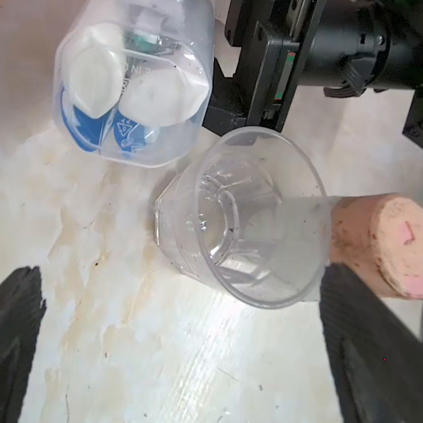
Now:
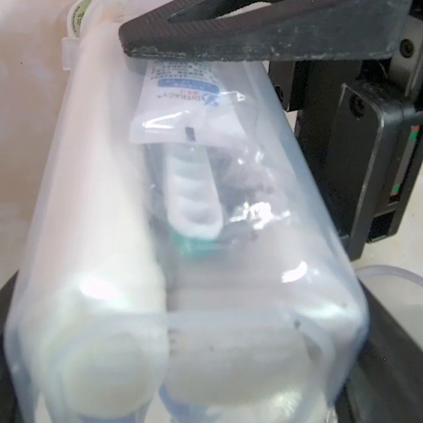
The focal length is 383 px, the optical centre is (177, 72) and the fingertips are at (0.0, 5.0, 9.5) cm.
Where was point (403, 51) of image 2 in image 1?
[292, 5]
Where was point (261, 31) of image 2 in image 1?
out of view
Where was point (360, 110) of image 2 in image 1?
[261, 36]
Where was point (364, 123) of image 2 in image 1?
[262, 44]
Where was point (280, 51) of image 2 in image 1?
out of view
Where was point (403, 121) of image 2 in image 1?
[282, 45]
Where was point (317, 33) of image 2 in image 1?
out of view
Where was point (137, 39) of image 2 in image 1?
out of view
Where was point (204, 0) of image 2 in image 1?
out of view
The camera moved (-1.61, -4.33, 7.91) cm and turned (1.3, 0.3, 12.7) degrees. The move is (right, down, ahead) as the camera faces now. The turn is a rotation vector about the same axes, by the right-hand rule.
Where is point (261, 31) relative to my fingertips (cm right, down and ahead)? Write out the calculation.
In image 1: out of view, so can't triangulate
Depth ≈ 11.2 cm
Right of the camera = (x - centre x) * depth / focal length = (261 - 177) * 11.2 / 383 = 2.5 cm
Down from the camera = (y - centre y) * depth / focal length = (31 - 72) * 11.2 / 383 = -1.2 cm
From the fingertips = (right, down, depth) - fingertips = (2.5, -1.2, 11.2) - (0.0, 5.0, 9.5) = (2.5, -6.2, 1.7) cm
Between the fingers? no
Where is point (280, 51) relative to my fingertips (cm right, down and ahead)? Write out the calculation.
In image 1: out of view, so can't triangulate
Depth ≈ 11.4 cm
Right of the camera = (x - centre x) * depth / focal length = (280 - 177) * 11.4 / 383 = 3.1 cm
Down from the camera = (y - centre y) * depth / focal length = (51 - 72) * 11.4 / 383 = -0.6 cm
From the fingertips = (right, down, depth) - fingertips = (3.1, -0.6, 11.4) - (0.0, 5.0, 9.5) = (3.1, -5.6, 1.9) cm
Between the fingers? no
